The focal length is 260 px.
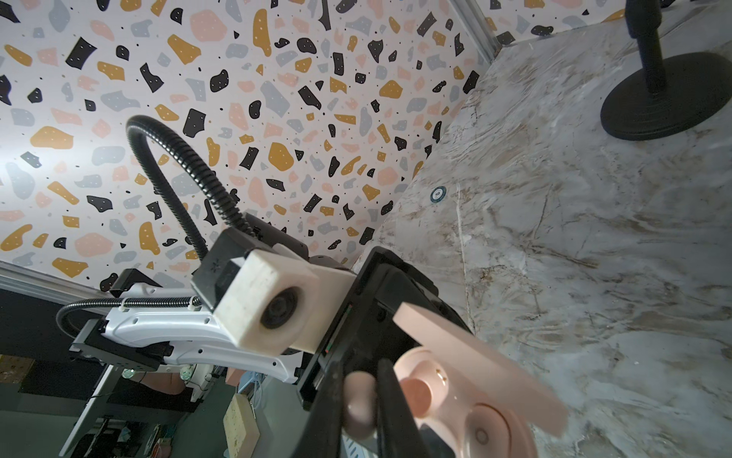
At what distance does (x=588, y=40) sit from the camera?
0.467 m

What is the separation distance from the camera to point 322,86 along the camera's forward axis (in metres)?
0.609

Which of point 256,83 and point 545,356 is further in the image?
point 256,83

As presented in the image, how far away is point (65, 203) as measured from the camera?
524 millimetres

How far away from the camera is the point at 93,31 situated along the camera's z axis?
460 mm

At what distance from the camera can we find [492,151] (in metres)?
0.524

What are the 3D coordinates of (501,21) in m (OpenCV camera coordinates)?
(0.342, -0.463, 0.618)

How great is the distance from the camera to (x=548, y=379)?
301 mm

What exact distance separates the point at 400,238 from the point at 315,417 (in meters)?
0.563

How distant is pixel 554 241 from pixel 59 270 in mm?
956

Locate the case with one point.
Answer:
(475, 396)

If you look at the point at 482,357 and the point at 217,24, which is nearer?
the point at 482,357

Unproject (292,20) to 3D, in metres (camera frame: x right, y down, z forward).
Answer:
(-0.145, -0.412, 0.547)

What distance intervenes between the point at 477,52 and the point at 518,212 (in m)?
0.509

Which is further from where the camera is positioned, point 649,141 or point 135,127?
point 649,141

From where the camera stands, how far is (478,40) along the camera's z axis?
26.47 inches

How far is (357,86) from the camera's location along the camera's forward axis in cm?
63.2

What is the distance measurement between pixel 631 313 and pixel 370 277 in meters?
0.312

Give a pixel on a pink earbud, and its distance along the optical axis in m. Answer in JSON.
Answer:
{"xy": [358, 400], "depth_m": 0.081}
